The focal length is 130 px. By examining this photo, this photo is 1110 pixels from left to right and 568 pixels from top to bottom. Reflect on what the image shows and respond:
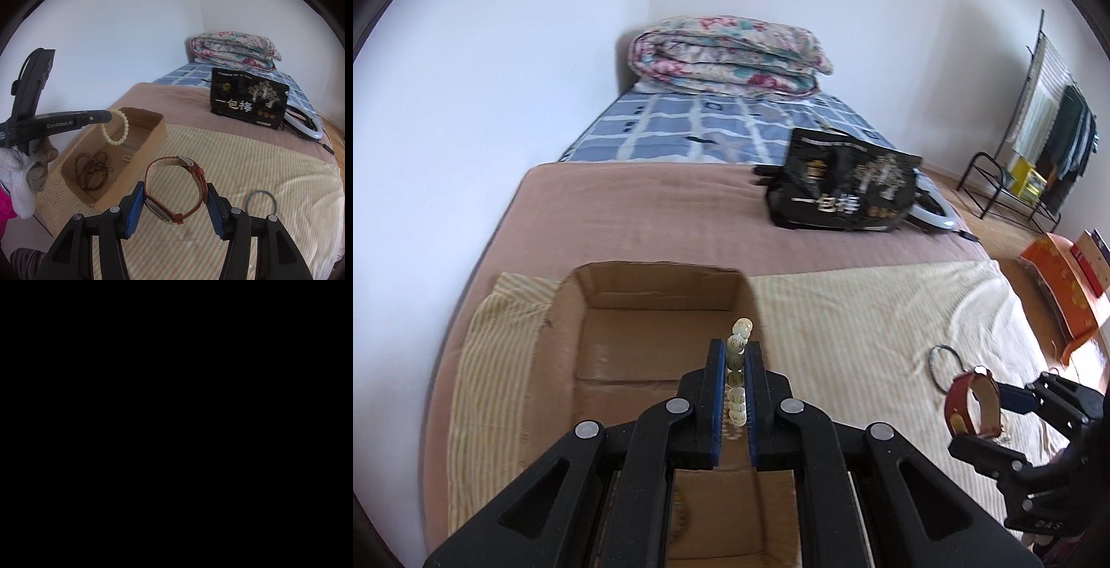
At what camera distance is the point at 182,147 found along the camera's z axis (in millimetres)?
318

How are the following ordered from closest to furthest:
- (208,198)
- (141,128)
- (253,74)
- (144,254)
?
(208,198), (144,254), (253,74), (141,128)

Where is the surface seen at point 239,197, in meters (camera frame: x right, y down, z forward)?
(0.125, 0.091, 0.215)

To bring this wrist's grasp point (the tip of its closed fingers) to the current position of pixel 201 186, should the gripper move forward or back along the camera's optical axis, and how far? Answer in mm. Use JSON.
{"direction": "back", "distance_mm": 23}

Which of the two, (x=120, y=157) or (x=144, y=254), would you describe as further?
(x=120, y=157)

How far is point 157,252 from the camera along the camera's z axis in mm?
171

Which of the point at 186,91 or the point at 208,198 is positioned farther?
the point at 186,91

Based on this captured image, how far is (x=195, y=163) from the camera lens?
4.57 inches

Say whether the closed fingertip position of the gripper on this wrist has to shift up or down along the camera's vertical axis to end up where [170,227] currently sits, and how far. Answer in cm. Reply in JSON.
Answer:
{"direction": "down", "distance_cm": 9.8}

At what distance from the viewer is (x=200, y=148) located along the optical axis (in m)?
0.31

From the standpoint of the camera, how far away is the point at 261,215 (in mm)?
182

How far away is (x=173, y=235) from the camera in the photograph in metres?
0.19

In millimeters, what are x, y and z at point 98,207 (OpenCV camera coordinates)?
(-128, 99, 184)

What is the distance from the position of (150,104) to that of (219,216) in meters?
0.48

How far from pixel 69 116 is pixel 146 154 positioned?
0.18m

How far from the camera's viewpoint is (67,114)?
4.09 inches

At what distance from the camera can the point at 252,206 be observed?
19.8cm

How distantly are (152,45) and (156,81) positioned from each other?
24.0 cm

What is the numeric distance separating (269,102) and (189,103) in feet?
0.90

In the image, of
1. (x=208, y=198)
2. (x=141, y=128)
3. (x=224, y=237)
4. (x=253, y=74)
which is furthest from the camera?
(x=141, y=128)

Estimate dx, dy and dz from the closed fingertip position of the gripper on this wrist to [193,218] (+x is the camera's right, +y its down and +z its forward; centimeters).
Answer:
(3.4, 8.3, 7.6)

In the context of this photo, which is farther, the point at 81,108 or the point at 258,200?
the point at 81,108

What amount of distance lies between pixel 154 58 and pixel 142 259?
2.940 ft

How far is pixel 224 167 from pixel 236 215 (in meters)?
0.21

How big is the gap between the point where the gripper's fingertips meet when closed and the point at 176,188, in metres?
0.12

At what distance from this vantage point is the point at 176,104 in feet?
1.52

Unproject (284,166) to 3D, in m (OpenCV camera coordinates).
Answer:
(0.265, 0.041, 0.232)
